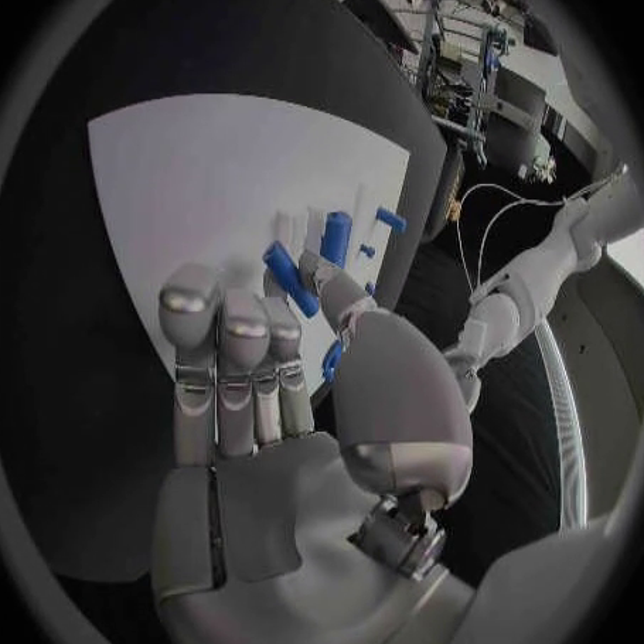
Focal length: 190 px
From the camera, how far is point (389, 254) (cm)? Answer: ~41.3cm.
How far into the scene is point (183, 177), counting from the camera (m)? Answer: ~0.075m.
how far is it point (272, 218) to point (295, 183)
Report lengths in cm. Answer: ~3.0cm.
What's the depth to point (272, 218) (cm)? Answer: ~13.5cm.
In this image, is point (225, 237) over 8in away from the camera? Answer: No.
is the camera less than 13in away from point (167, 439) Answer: Yes.
